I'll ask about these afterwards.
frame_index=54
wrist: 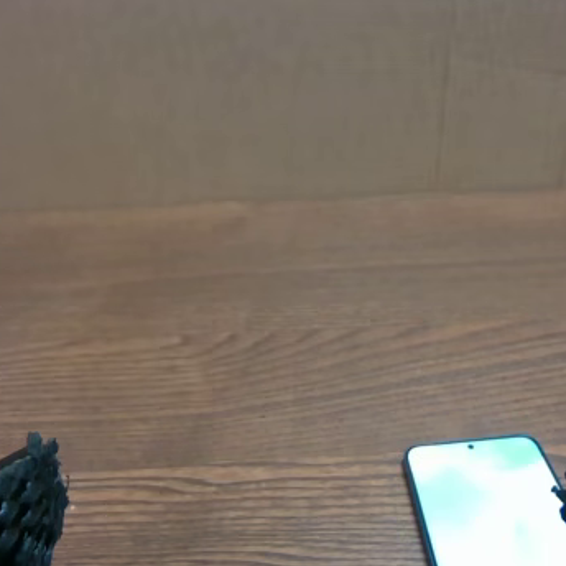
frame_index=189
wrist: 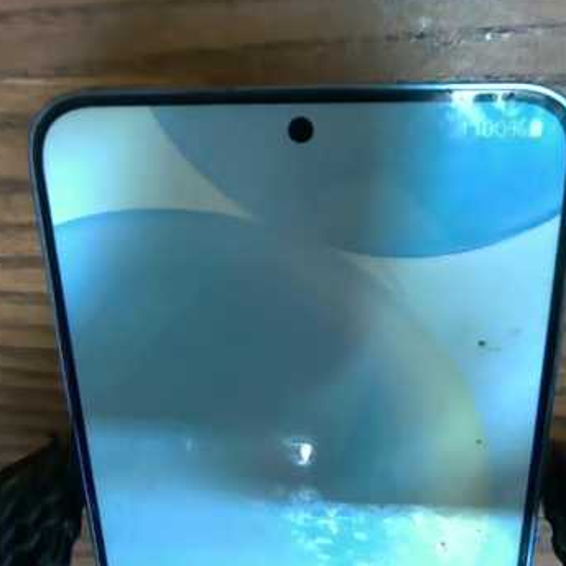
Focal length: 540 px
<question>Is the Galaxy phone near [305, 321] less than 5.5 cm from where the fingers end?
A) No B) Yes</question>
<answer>B</answer>
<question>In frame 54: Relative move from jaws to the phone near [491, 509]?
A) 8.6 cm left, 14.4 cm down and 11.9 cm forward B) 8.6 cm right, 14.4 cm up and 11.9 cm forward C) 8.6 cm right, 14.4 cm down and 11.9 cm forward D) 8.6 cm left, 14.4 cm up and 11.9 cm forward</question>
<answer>C</answer>
